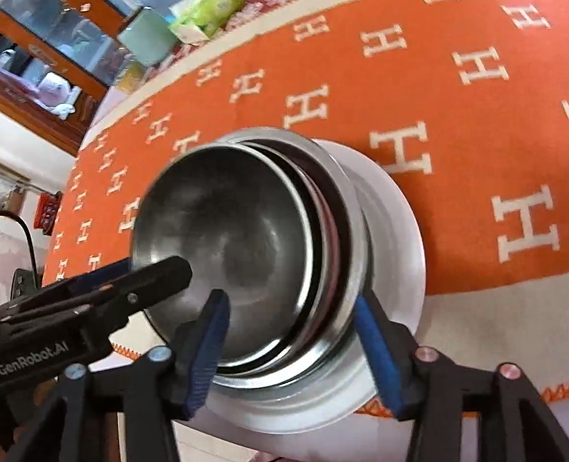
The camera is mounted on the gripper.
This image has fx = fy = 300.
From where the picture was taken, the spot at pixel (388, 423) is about 155 millimetres away.
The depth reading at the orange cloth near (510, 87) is 174 millimetres.
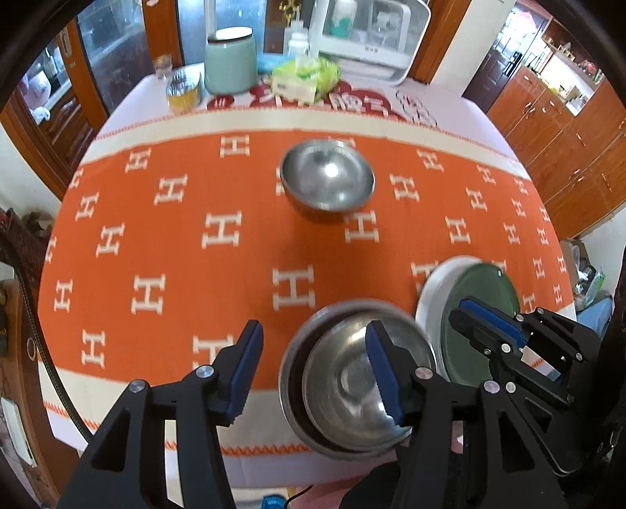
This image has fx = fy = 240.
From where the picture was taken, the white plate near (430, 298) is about 269 millimetres away.
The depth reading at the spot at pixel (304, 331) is 208 millimetres.
